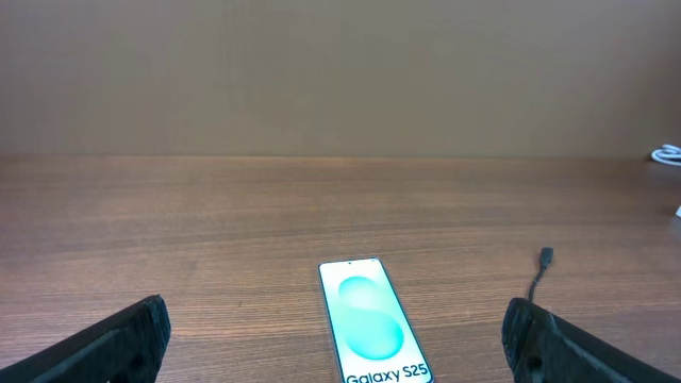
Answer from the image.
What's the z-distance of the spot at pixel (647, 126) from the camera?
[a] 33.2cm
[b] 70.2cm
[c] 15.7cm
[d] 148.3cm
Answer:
b
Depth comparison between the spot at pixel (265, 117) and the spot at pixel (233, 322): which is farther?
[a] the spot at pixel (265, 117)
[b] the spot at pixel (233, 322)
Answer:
a
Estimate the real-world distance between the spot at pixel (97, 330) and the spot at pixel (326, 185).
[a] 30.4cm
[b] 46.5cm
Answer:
b
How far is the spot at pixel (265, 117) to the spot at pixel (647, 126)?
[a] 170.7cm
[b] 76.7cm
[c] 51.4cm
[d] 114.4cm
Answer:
b
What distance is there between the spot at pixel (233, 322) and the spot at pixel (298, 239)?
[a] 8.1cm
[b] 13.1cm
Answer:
b
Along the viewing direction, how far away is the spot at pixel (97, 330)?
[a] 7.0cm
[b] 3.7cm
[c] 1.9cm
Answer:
a
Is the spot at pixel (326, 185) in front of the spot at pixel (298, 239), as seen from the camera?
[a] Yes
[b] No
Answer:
b
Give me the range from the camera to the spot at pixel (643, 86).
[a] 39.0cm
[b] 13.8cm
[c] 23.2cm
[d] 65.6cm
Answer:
d
